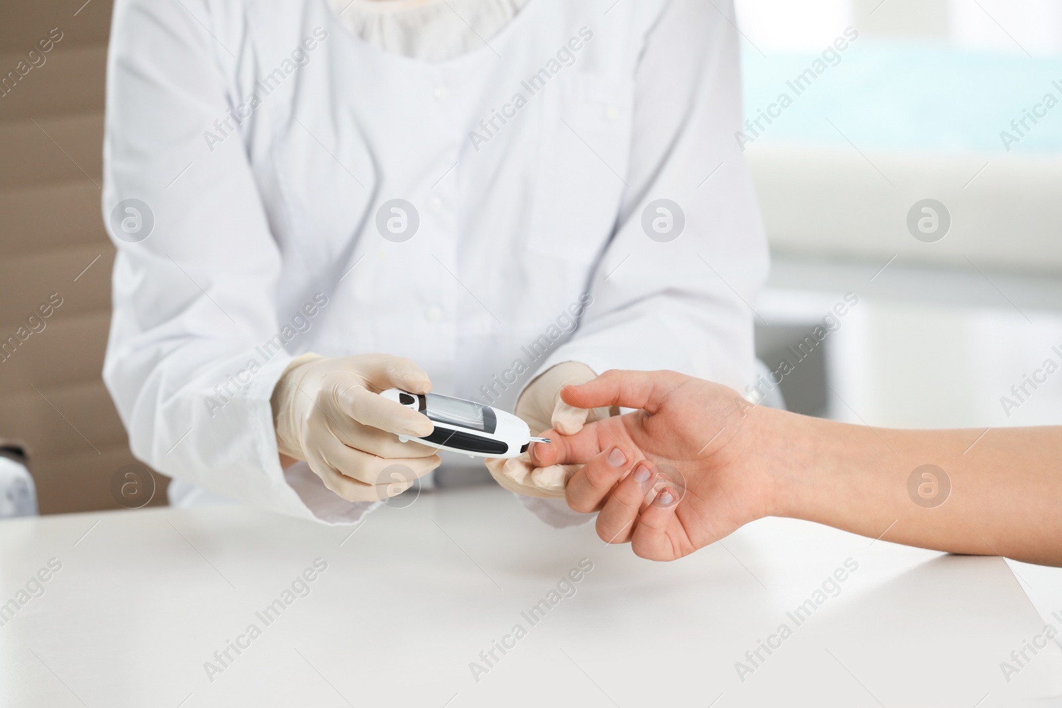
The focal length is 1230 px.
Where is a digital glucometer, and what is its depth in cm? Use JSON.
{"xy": [467, 426], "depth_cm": 79.2}
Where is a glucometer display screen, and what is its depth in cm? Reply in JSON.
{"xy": [460, 413], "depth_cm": 79.9}
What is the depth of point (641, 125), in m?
1.078
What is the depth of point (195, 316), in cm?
98.6
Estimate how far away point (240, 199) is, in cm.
102.1
